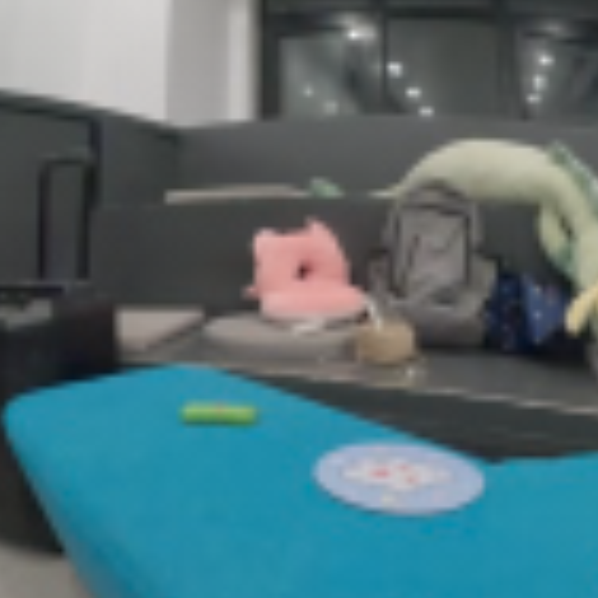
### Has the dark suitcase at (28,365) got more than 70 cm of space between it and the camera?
Yes.

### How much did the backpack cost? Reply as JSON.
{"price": null, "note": "can't tell from the photo"}

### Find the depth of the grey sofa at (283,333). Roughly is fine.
136 cm.

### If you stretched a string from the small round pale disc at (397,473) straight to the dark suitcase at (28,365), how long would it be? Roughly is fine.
73 cm.

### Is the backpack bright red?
No, it's grey.

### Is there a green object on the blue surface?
Yes, a small green object is lying on the blue surface.

